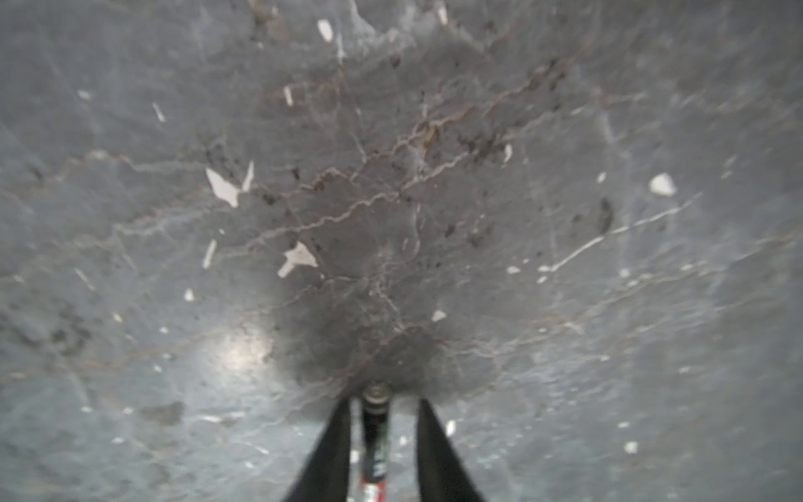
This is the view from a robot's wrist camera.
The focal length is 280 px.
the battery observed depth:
3.7 inches.
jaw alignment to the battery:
Left: 0.1 inches, up: 0.2 inches.
